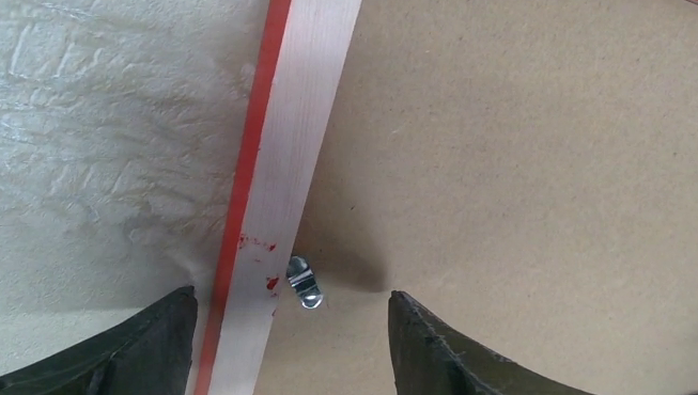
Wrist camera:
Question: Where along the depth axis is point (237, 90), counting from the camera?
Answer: 12 centimeters

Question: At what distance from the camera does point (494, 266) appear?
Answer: 18 centimeters

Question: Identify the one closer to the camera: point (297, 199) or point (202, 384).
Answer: point (297, 199)

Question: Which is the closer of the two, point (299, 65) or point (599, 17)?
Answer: point (299, 65)

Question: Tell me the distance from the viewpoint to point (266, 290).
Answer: 14 centimeters

